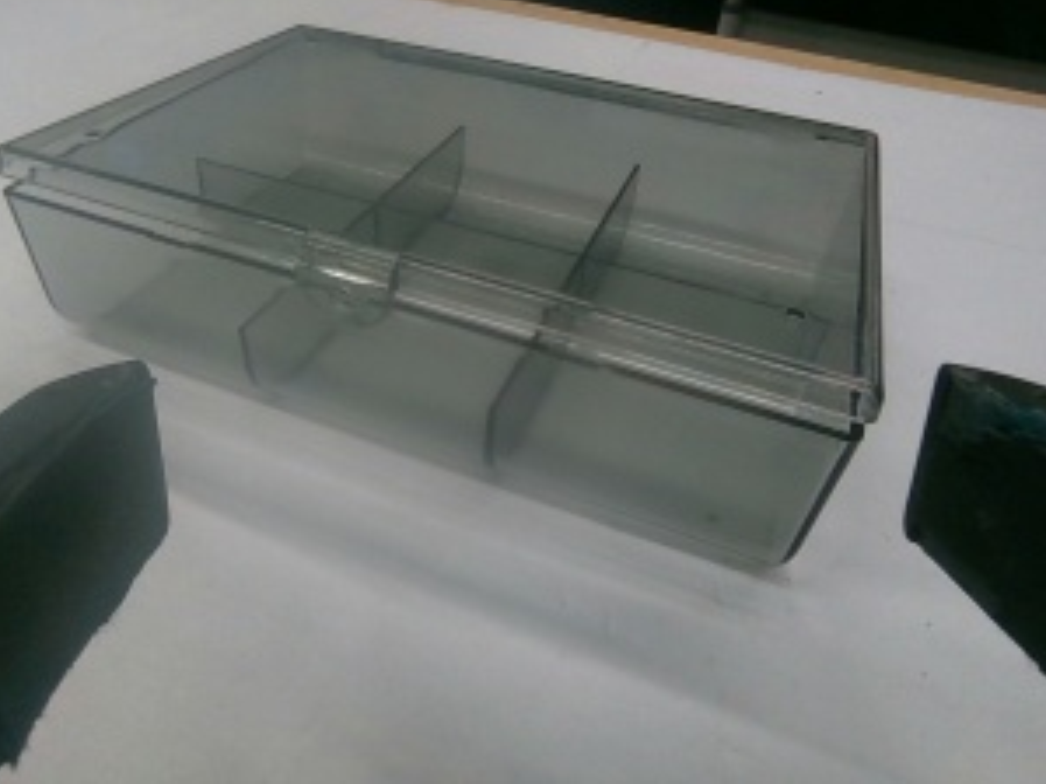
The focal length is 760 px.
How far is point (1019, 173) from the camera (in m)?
0.312
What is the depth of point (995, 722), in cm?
13.4
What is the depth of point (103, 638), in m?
0.136
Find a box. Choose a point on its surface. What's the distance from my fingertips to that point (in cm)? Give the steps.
Where the fingertips would meet: pixel (531, 407), depth ~ 11.2 cm
Box: pixel (418, 194), depth ~ 23.4 cm
Ahead = object depth - fingertip depth = 23.4 - 11.2 = 12.2 cm
Right of the fingertips ~ -2.5 cm
Down from the fingertips ~ -5.8 cm
Straight-line distance = sqrt(ahead**2 + right**2 + down**2) = sqrt(12.2**2 + (-2.5)**2 + (-5.8)**2) = 13.7 cm
